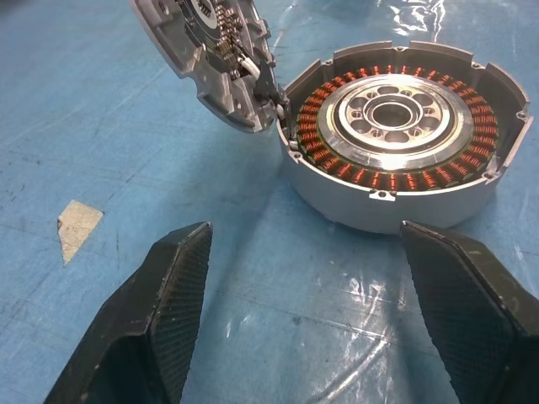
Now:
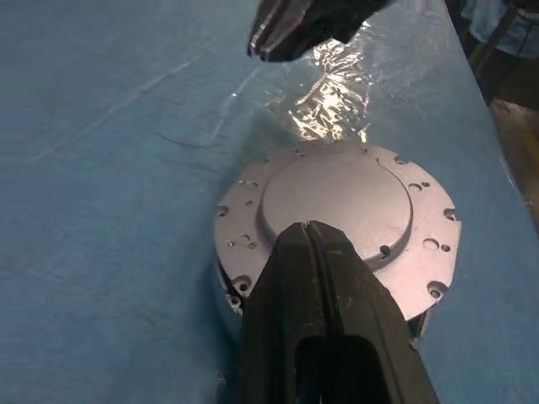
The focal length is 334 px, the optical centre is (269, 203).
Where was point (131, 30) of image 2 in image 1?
out of view
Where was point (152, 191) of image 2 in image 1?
hidden
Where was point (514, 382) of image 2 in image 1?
out of view
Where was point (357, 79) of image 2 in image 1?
out of view
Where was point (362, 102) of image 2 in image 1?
out of view
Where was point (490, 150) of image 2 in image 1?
out of view
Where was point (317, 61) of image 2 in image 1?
out of view
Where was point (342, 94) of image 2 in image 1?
out of view
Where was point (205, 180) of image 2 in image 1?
hidden
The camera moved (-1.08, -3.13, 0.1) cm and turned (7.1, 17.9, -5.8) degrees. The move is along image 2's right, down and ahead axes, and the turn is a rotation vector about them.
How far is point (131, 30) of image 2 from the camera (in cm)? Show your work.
In image 1: out of view, so can't triangulate
Depth ≈ 33.7 cm
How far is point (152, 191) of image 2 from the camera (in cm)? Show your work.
In image 1: hidden, so can't triangulate
Depth ≈ 19.2 cm
